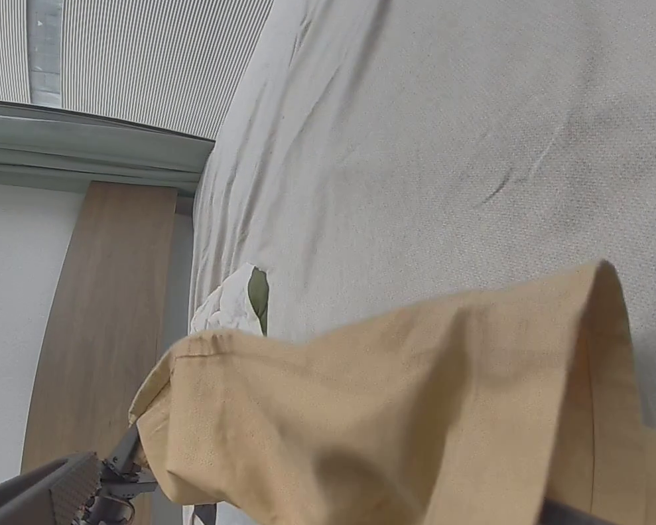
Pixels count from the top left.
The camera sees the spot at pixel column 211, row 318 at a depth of 24.2 in.
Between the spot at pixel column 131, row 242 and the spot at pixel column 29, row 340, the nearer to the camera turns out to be the spot at pixel column 29, row 340.
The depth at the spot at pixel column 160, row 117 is 47.8 in.
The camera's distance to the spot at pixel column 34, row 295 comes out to 36.3 in.
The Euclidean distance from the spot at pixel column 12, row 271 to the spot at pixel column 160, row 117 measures 32.9 in.
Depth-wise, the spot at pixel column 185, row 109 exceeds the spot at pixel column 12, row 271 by 11.8 in.
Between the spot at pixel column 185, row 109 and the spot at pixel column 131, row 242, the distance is 22.3 in.
